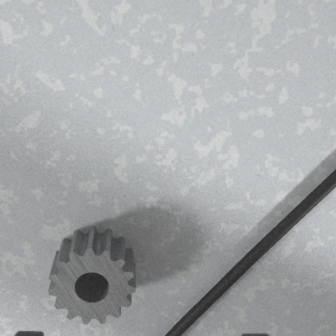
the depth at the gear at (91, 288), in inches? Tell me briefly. The depth of the gear at (91, 288) is 8 in.
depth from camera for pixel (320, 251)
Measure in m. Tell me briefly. Pixel (320, 251) sits 0.21 m from the camera.
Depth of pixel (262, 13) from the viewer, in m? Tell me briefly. Measured from the camera, pixel (262, 13) is 0.18 m away.
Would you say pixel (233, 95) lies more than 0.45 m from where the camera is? no
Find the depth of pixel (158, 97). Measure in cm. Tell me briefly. Pixel (158, 97) is at a depth of 19 cm.
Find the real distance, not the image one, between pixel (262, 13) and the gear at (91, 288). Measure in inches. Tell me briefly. The 3D distance between pixel (262, 13) and the gear at (91, 288) comes to 5 in.
